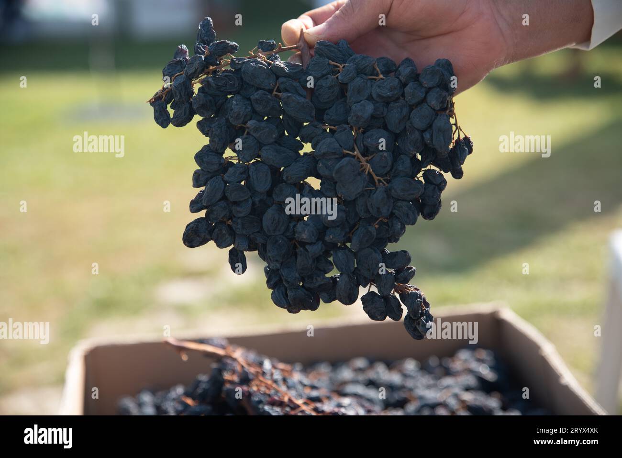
Between the grape stem at (244,364) and the cardboard box, the greater distance from the camera belongs to the cardboard box.
The segment joining the grape stem at (244,364) and the cardboard box at (325,345) has a length of 16.2 cm.
